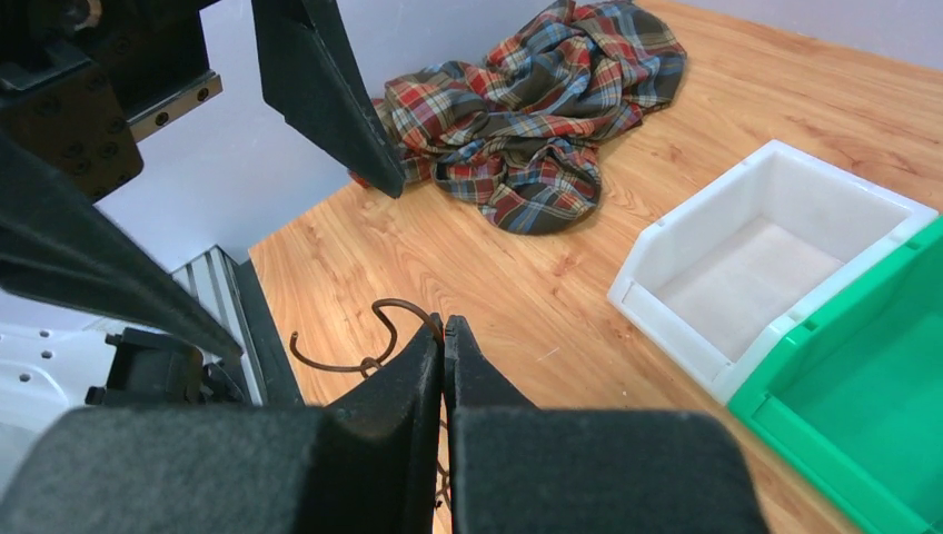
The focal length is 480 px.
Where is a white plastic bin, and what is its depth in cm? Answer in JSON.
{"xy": [737, 264], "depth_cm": 41.2}
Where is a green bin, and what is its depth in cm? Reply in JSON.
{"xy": [840, 397], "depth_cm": 32.8}
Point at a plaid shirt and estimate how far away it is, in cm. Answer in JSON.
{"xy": [499, 127], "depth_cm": 51.6}
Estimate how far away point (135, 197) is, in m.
0.580
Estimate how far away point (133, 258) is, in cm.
12.9
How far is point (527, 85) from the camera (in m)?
0.539
